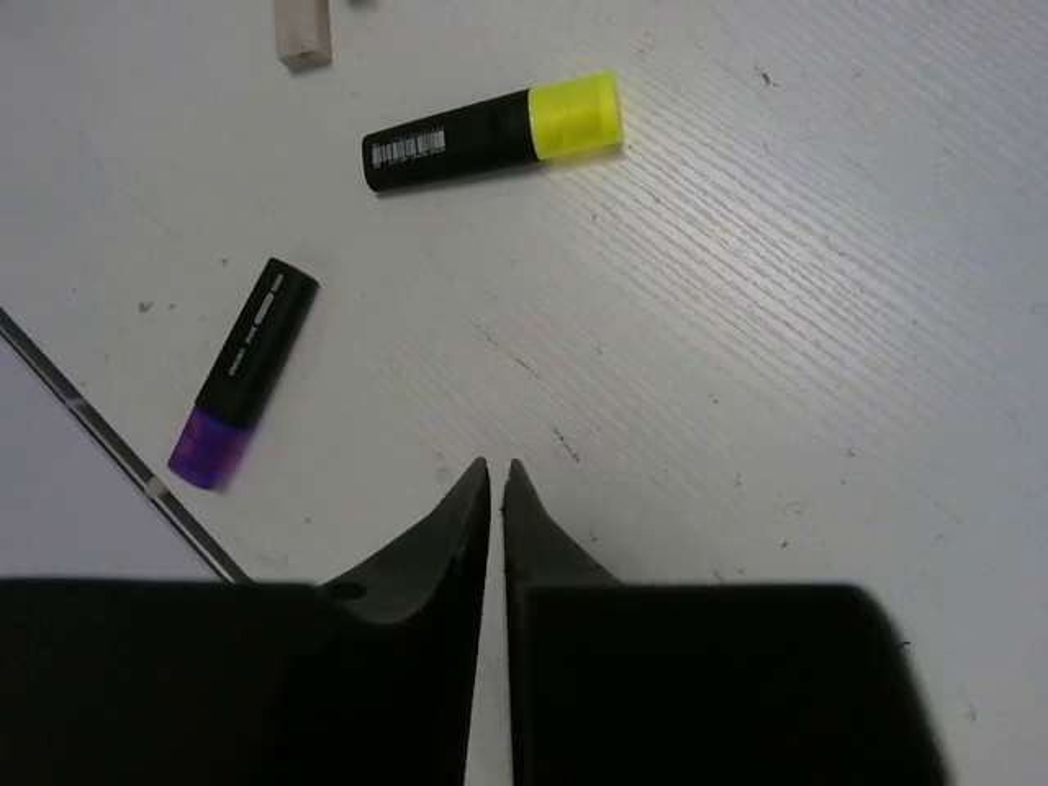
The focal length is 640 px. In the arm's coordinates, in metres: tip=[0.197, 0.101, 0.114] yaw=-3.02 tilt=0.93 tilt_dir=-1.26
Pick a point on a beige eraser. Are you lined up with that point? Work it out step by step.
Beige eraser: pixel (303, 23)
Going straight down, the gripper lands at: (575, 451)
Gap right in the picture ~ -0.114 m
Gap up in the picture ~ 0.178 m
Picture right, in the arm's axes = (cos(yaw), sin(yaw)) = (cos(-3.02), sin(-3.02)) = (-0.993, -0.121)
Picture up, in the arm's axes = (-sin(yaw), cos(yaw)) = (0.121, -0.993)
Move = gap right * picture right + gap up * picture up = -0.114 * (-0.993, -0.121) + 0.178 * (0.121, -0.993) = (0.135, -0.163) m
New position = tip + move = (0.197, 0.101) + (0.135, -0.163) = (0.332, -0.062) m
Distance to move = sqrt(0.135**2 + (-0.163)**2) = 0.212 m
Lined up (within 0.02 m)? 0.212 >= 0.02, so no
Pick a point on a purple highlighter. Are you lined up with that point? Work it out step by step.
Purple highlighter: pixel (238, 385)
Going straight down, the gripper lands at: (575, 451)
Gap right in the picture ~ -0.143 m
Gap up in the picture ~ 0.026 m
Picture right, in the arm's axes = (cos(yaw), sin(yaw)) = (cos(-3.02), sin(-3.02)) = (-0.993, -0.121)
Picture up, in the arm's axes = (-sin(yaw), cos(yaw)) = (0.121, -0.993)
Move = gap right * picture right + gap up * picture up = -0.143 * (-0.993, -0.121) + 0.026 * (0.121, -0.993) = (0.145, -0.009) m
New position = tip + move = (0.197, 0.101) + (0.145, -0.009) = (0.342, 0.092) m
Distance to move = sqrt(0.145**2 + (-0.009)**2) = 0.145 m
Lined up (within 0.02 m)? 0.145 >= 0.02, so no
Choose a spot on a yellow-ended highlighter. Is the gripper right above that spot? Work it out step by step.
Yellow-ended highlighter: pixel (565, 118)
Going straight down, the gripper lands at: (575, 451)
Gap right in the picture ~ 0.000 m
Gap up in the picture ~ 0.122 m
Picture right, in the arm's axes = (cos(yaw), sin(yaw)) = (cos(-3.02), sin(-3.02)) = (-0.993, -0.121)
Picture up, in the arm's axes = (-sin(yaw), cos(yaw)) = (0.121, -0.993)
Move = gap right * picture right + gap up * picture up = 0.000 * (-0.993, -0.121) + 0.122 * (0.121, -0.993) = (0.015, -0.121) m
New position = tip + move = (0.197, 0.101) + (0.015, -0.121) = (0.212, -0.020) m
Distance to move = sqrt(0.015**2 + (-0.121)**2) = 0.122 m
Lined up (within 0.02 m)? 0.122 >= 0.02, so no
